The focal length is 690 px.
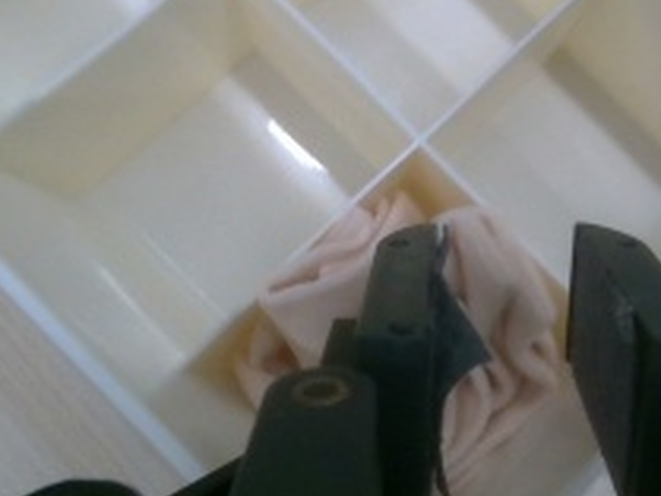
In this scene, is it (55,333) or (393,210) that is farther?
(393,210)

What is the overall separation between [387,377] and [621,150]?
0.453 ft

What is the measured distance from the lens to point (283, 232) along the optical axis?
0.603 feet

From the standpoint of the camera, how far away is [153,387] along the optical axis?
121mm

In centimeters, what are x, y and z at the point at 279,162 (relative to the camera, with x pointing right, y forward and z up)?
(-1.3, 18.6, 2.3)

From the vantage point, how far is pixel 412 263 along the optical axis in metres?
0.088

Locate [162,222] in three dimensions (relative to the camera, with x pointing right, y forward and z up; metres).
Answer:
(-0.042, 0.185, 0.007)

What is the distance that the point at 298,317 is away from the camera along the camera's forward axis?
11.7 cm

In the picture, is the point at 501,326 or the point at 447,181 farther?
the point at 447,181

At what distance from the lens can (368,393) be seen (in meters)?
0.069

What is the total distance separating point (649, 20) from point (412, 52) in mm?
64

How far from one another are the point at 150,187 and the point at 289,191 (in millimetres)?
35

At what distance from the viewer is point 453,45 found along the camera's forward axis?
0.188 m

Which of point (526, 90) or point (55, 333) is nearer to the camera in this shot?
point (55, 333)

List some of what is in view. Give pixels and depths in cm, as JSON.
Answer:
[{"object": "peach-coloured crumpled cloth", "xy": [501, 314], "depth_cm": 10.4}]

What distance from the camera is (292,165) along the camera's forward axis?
186 mm

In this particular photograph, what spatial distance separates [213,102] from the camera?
0.189 metres

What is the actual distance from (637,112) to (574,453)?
0.409 feet
